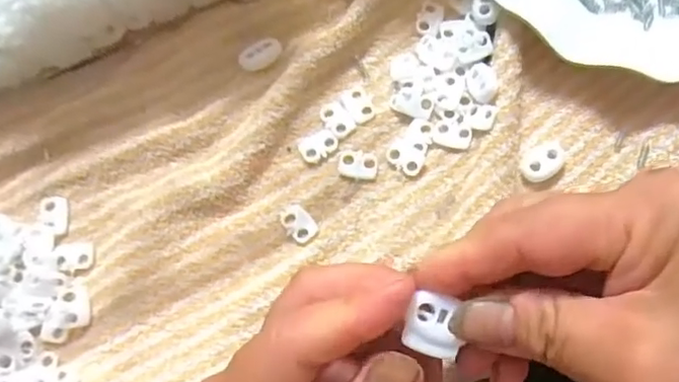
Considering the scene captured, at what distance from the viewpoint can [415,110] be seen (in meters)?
0.294

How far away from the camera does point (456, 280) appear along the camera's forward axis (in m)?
0.174

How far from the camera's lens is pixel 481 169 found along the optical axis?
277 mm

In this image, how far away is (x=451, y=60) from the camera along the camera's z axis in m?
0.297

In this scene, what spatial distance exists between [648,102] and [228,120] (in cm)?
20.8

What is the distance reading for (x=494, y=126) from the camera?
0.279m

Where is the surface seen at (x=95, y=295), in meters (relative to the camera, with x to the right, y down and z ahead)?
(-0.111, 0.049, 0.296)

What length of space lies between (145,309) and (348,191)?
0.351 ft

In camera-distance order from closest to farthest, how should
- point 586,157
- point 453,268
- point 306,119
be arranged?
point 453,268, point 586,157, point 306,119

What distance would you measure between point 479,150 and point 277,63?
0.367 feet

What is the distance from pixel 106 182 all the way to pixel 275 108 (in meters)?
0.089

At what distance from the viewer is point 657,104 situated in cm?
28.0

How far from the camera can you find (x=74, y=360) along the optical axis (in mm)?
290

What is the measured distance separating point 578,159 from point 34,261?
0.260 m

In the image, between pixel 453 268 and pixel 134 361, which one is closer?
pixel 453 268

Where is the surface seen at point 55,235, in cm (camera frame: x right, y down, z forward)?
(-13.2, 2.2, 30.7)

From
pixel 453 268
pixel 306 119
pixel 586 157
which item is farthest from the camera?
pixel 306 119

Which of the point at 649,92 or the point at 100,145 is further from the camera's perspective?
the point at 100,145

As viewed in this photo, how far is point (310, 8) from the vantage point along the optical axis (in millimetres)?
321

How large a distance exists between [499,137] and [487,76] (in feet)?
0.107

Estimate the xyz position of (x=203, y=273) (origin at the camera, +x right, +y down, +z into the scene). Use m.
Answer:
(-0.062, 0.039, 0.293)

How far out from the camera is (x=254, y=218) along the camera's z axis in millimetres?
295
